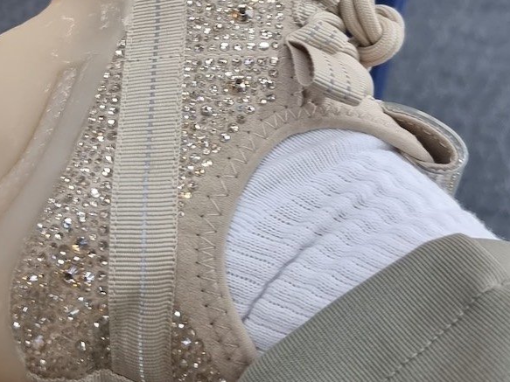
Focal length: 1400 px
Please determine how far apart the beige rhinestone sneaker seen at <143, 76> and the white ribbed sock seen at <327, 225> are.
(A) 4 cm (B) 8 cm
(B)

I want to know how far the beige rhinestone sneaker seen at <143, 76> is from the camera.
(A) 15 cm (B) 8 cm (C) 47 cm (D) 27 cm
(C)

